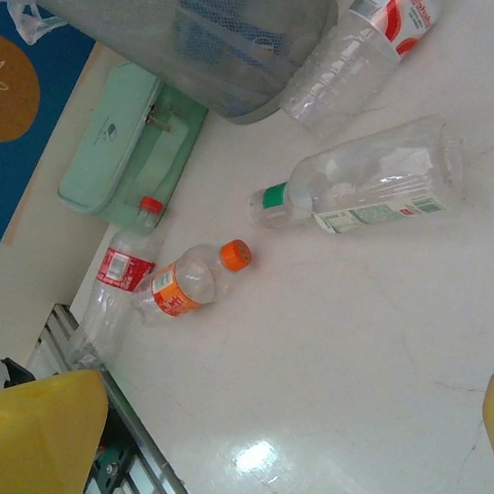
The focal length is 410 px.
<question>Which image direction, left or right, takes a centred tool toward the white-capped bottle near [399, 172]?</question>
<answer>right</answer>
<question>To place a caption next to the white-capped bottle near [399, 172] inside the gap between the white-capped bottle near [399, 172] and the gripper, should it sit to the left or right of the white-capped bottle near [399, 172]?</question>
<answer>left</answer>
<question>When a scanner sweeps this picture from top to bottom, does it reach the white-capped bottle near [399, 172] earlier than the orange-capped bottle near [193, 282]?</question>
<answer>yes</answer>
